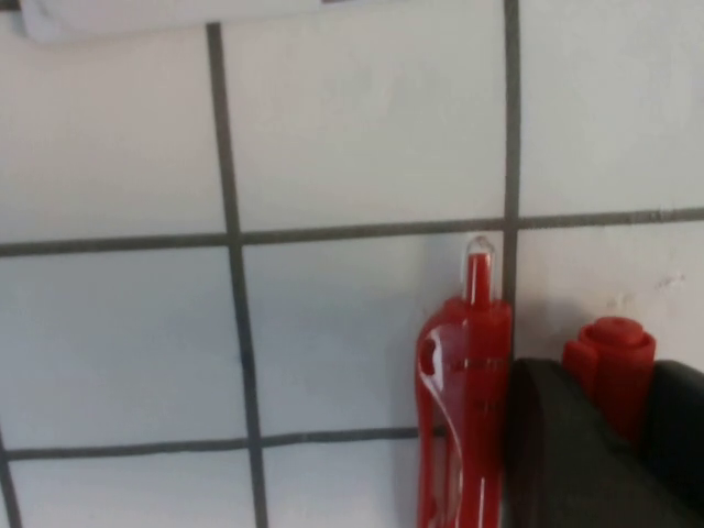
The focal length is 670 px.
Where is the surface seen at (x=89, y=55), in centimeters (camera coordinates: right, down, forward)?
(-4.9, -4.0, 12.6)

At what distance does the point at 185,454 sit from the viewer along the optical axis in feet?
0.466

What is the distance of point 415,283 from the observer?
0.135 meters

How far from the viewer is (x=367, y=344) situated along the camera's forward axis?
13.8 cm

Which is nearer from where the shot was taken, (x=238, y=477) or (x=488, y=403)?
(x=488, y=403)

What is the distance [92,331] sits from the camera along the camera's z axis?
13.6 cm

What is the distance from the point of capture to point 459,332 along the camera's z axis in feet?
0.385

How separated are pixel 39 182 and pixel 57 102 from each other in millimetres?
16

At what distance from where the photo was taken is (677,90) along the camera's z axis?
0.421 ft

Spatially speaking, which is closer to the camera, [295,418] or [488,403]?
[488,403]

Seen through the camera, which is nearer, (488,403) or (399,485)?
(488,403)

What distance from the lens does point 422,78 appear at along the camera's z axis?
12.7 cm

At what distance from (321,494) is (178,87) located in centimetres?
8.8

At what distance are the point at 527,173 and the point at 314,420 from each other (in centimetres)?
6.7

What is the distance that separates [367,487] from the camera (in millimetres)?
144

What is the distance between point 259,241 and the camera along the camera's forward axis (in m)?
0.133

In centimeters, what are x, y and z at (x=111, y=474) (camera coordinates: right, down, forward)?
(-5.1, 4.3, 14.3)

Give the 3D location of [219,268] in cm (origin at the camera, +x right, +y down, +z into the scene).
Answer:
(-2.7, 0.0, 13.4)

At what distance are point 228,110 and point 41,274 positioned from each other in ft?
0.163

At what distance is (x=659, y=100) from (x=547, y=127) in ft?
0.071

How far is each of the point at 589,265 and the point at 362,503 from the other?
0.226ft
